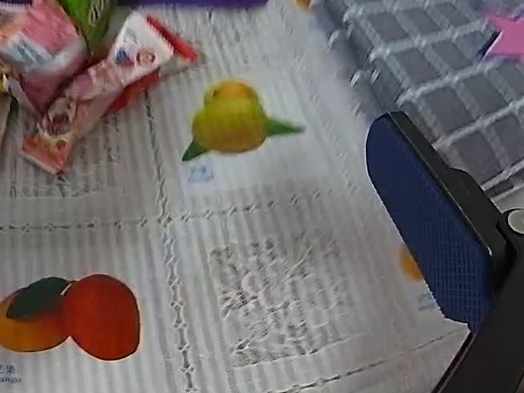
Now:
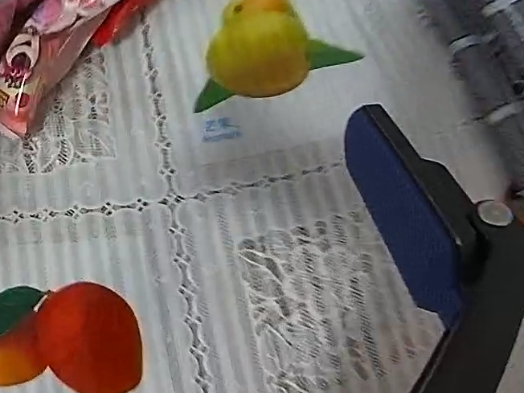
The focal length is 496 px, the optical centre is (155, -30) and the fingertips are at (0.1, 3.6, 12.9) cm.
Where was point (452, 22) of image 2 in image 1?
[374, 107]
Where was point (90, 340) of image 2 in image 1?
[102, 316]
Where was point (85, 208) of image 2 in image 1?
[102, 222]
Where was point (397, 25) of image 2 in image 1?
[332, 109]
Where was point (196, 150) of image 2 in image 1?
[183, 187]
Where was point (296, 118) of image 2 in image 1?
[254, 169]
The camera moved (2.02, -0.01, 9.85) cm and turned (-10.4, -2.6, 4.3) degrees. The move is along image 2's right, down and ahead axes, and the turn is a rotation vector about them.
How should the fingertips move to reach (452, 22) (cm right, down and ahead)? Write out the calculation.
Match in image 1: (374, 107)
Lens distortion: too large to triangulate
Depth ≈ 22.5 cm
Right of the camera ≈ 15.5 cm
Down from the camera ≈ 2.7 cm
From the fingertips = (right, down, depth) − fingertips = (15.5, 2.7, 22.5) − (0.1, 3.6, 12.9) = (15.4, -0.9, 9.6) cm
Between the fingers? no
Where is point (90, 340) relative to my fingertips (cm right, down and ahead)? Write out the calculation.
Match in image 1: (102, 316)
Lens distortion: significant, but it mostly cancels in the depth
Corrected for the turn = (102, 316) rotated by (10.4, 2.6, -4.3) degrees = (149, 197)
Disparity in y = 197 − 340 = -143 px
Pixels from centre = 197 − (-30) = 227 px
Depth = (focal length × move down − pixels from centre × move ahead) ÷ disparity = (496 × (-0.01) − 227 × 9.85) ÷ (-143) = (-4.96 − 2235.95) ÷ (-143) = -2240.91 ÷ (-143) = 15.7 cm
Right of the camera ≈ -2.6 cm
Down from the camera ≈ 14.9 cm
From the fingertips = (right, down, depth) − fingertips = (-2.6, 14.9, 15.7) − (0.1, 3.6, 12.9) = (-2.7, 11.3, 2.8) cm
Between the fingers? no
